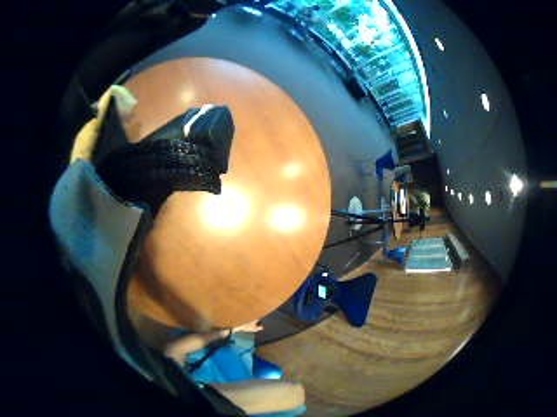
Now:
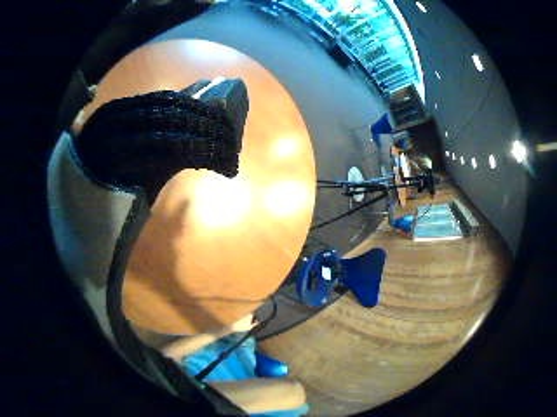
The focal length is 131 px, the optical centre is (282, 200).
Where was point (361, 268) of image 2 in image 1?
[352, 291]
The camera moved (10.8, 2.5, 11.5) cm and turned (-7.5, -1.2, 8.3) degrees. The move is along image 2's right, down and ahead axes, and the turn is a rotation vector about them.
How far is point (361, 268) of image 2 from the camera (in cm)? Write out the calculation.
In image 1: (352, 291)
Lens distortion: too large to triangulate
Depth by eye ≈ 75.4 cm
